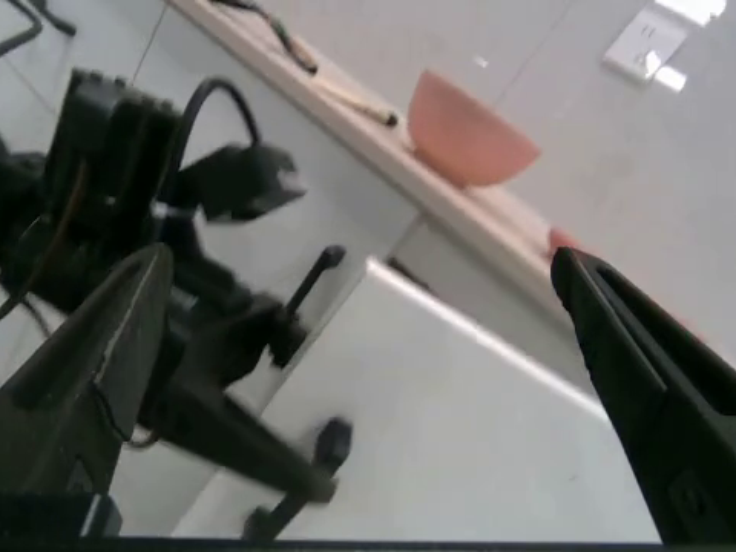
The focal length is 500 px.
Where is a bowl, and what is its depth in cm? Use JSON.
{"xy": [471, 131], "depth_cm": 45.9}
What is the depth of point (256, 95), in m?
0.509
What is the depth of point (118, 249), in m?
0.245
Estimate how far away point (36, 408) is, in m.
0.076
